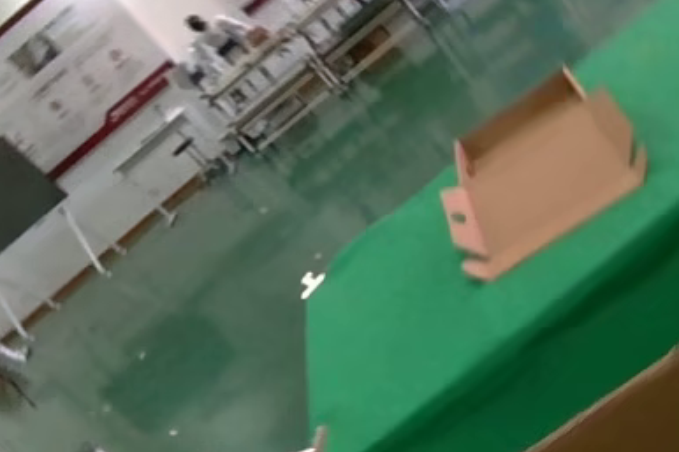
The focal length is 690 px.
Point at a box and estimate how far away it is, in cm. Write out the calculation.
Location: (553, 159)
Opposite edges: (448, 225), (622, 114)
Apparent size = √((622 - 448)² + (225 - 114)²) = 206 px
Real size ≈ 29.5 cm
Distance = focal length · real size / apparent size = 690 · 29.5 / 206 = 98.8 cm
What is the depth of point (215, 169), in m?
8.091
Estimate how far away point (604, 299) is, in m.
0.805
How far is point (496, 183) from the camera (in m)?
1.073
